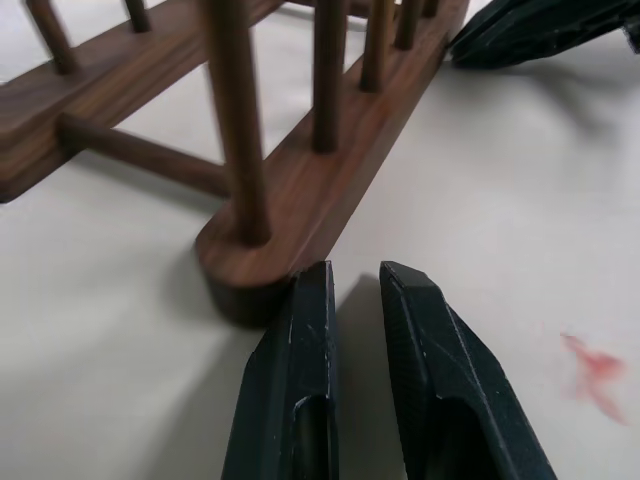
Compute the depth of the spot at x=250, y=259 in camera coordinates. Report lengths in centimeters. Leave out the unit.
8.7
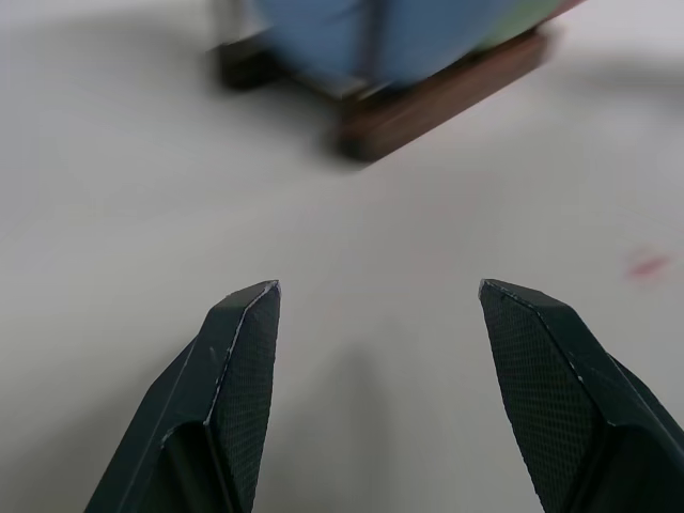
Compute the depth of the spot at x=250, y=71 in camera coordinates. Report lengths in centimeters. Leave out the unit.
22.9
